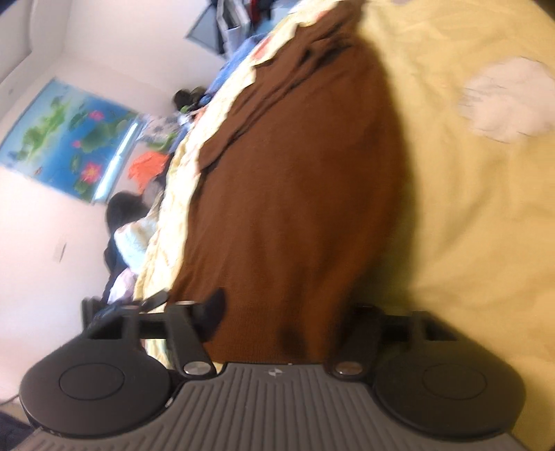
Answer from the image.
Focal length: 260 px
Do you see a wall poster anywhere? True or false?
True
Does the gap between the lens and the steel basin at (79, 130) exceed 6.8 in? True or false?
Not visible
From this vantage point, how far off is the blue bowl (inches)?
Blue bowl not found
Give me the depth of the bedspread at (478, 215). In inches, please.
3.7 in
